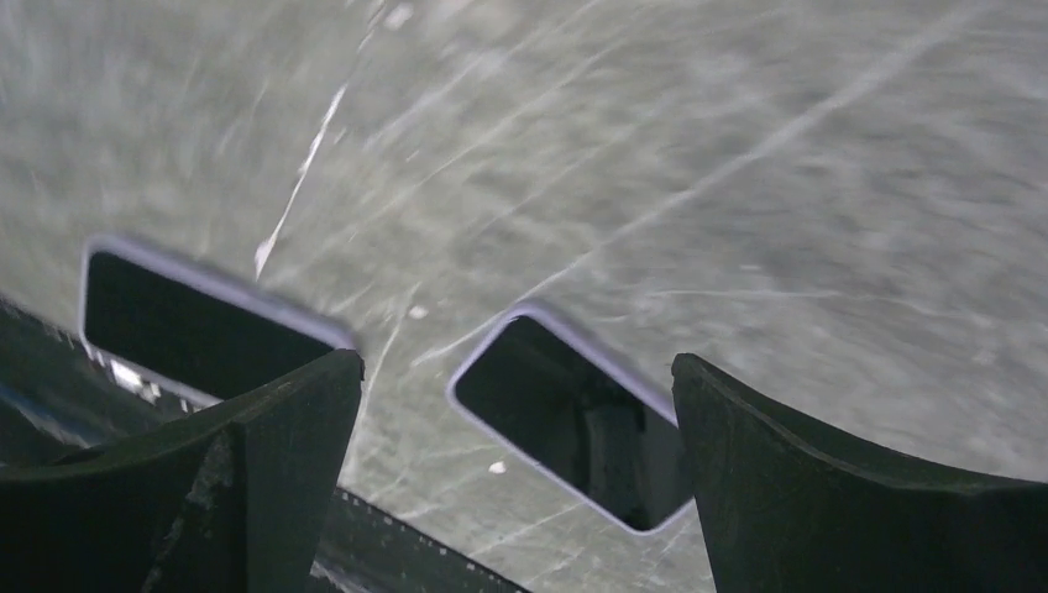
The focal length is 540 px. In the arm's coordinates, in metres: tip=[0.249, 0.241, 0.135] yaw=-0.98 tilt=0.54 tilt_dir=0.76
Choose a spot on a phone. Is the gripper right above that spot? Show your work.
Phone: pixel (544, 386)
Spot straight below the gripper: (550, 246)
Error right in the image ≈ -0.002 m
Error up in the image ≈ -0.073 m
Image right, in the arm's axes = (cos(yaw), sin(yaw)) = (cos(-0.98), sin(-0.98)) = (0.557, -0.830)
Image up, in the arm's axes = (-sin(yaw), cos(yaw)) = (0.830, 0.557)
Move = error right × image right + error up × image up = -0.002 × (0.557, -0.830) + (-0.073) × (0.830, 0.557) = (-0.062, -0.039) m
Goal = tip + move = (0.249, 0.241) + (-0.062, -0.039) = (0.187, 0.202) m
Length of the move = √((-0.062)² + (-0.039)²) = 0.073 m
Lined up (within 0.02 m)? 0.073 ≥ 0.02, so no
